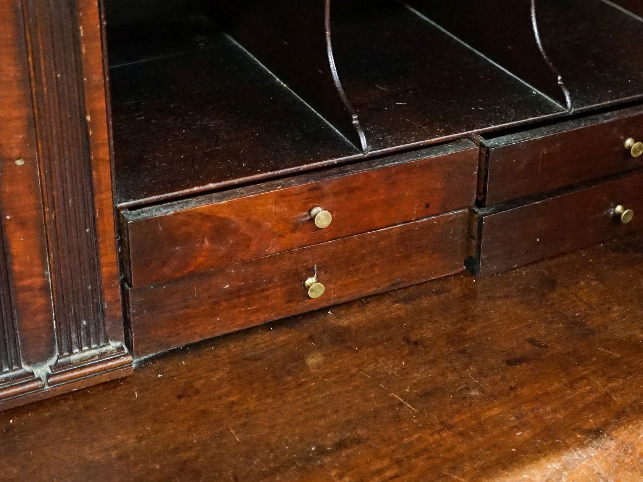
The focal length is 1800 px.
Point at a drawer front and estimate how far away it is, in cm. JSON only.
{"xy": [291, 213], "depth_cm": 91.8}
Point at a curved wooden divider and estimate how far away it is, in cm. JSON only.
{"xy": [288, 15], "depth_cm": 95.9}
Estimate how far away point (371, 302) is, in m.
0.973
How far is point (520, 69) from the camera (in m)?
1.013
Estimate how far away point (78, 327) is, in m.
0.877
